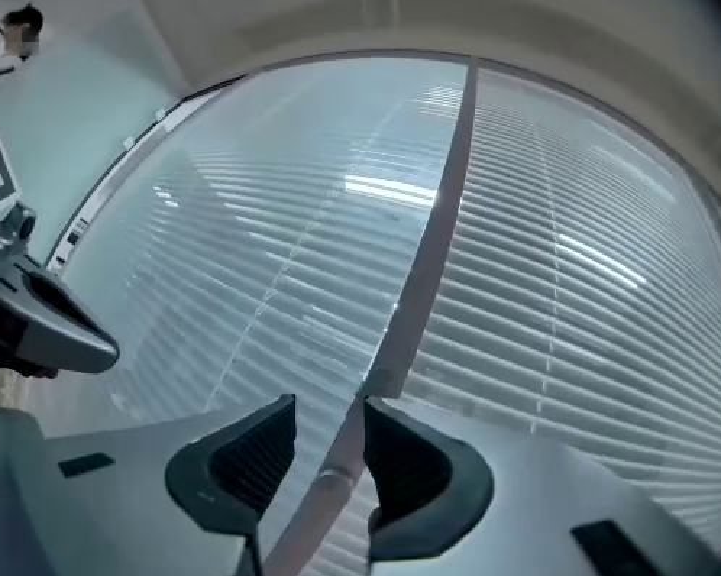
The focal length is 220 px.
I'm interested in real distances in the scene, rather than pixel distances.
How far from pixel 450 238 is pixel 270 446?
244 mm

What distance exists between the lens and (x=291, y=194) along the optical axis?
0.323 m

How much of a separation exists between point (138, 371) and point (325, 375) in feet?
1.006

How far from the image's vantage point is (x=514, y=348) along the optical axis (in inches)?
7.54

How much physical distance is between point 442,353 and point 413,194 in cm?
20.8

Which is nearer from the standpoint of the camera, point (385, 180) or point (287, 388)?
point (287, 388)

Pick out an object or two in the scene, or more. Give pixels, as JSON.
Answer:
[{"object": "window post", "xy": [419, 267]}]

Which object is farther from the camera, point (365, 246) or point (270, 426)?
point (365, 246)

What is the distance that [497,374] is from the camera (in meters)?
0.184

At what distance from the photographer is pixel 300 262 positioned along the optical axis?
267 mm

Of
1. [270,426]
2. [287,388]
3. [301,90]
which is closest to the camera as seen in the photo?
[270,426]

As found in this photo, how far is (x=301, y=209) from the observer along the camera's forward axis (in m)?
0.306

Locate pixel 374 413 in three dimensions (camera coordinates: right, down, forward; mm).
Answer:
(7, 56, 91)

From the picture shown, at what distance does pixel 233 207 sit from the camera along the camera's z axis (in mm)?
332

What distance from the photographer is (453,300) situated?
21.6 cm

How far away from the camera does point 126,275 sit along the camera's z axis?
1.010 ft

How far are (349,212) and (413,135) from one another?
0.694 ft

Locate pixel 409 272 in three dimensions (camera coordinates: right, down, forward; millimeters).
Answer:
(53, -16, 239)
